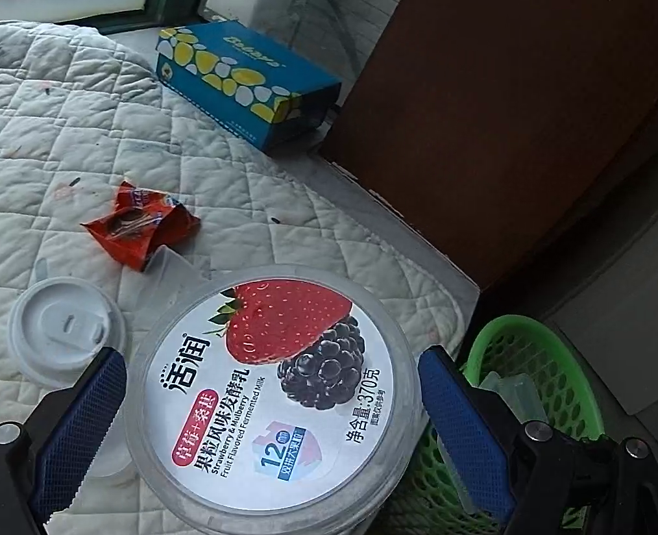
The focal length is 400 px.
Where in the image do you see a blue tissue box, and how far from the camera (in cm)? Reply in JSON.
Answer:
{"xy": [244, 81], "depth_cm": 42.8}

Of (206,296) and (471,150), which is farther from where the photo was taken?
(471,150)

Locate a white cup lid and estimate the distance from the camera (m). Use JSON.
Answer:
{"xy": [66, 331], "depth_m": 0.232}

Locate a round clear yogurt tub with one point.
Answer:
[277, 406]

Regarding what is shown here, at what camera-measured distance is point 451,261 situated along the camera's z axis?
52.3 cm

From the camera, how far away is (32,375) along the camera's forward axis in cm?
21.0

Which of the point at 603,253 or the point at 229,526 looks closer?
the point at 229,526

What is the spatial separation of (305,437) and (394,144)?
1.418 ft

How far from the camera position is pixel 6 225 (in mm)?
263

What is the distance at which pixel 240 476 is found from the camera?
3.94 inches

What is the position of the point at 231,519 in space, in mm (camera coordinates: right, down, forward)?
(-24, 71, 93)

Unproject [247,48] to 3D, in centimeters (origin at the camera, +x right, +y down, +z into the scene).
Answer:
(-10.6, -30.5, 49.0)

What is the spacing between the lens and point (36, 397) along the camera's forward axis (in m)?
0.210

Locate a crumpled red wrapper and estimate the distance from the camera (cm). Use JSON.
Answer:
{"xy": [141, 230], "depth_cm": 30.2}

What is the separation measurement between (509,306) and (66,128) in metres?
0.934

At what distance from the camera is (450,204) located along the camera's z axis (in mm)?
485

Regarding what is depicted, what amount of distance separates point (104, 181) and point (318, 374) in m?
0.333

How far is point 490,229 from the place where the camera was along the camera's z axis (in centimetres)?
47.1

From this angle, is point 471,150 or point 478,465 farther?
point 471,150

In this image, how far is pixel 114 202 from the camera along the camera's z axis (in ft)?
1.094

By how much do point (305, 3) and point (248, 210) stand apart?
0.811 m
